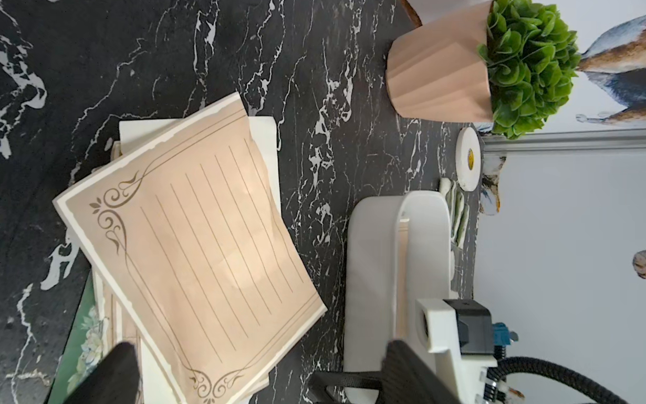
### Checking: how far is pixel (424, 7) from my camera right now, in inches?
Maybe 21.8 in.

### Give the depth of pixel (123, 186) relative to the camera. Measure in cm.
Looks like 18.0 cm.

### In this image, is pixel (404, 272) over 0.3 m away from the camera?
yes

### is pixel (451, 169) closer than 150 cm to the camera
yes

